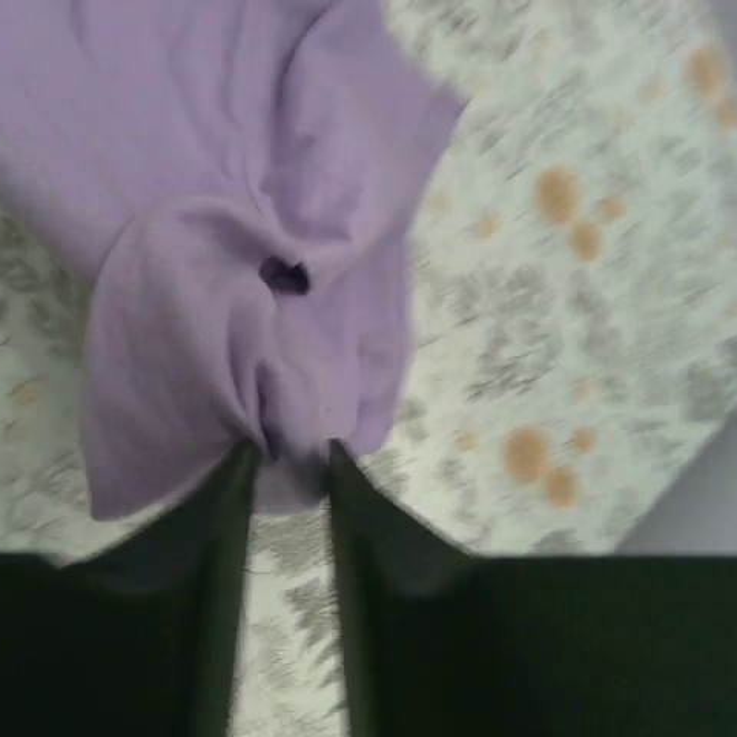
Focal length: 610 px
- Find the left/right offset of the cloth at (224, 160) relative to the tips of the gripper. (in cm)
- Best guess: 3.1 centimeters left.
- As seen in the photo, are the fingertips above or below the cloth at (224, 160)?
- In the photo, the fingertips are below the cloth at (224, 160).
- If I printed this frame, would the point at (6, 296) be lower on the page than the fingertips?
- No.
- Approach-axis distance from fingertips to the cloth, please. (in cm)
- Close to 16.8 centimeters.
